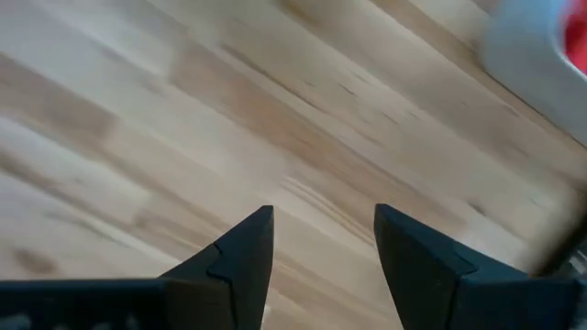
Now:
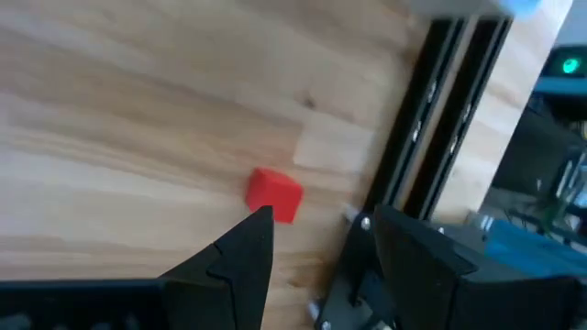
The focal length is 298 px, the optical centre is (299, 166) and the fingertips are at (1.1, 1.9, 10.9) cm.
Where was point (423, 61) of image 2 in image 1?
out of view
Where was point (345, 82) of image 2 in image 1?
[514, 199]
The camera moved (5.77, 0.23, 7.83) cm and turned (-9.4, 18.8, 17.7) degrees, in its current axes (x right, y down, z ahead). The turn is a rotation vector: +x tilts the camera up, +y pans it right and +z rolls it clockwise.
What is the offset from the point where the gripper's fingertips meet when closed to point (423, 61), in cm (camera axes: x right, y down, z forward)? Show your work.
Same point in image 1: out of view, so can't triangulate
Depth ≈ 26.7 cm
Right of the camera = (x − centre x) × depth / focal length = (423 − 299) × 26.7 / 298 = 11.1 cm
Down from the camera = (y − centre y) × depth / focal length = (61 − 166) × 26.7 / 298 = -9.4 cm
Offset = (right, down, depth) − fingertips = (11.1, -9.4, 26.7) − (1.1, 1.9, 10.9) = (10.0, -11.3, 15.8) cm
Between the fingers? no
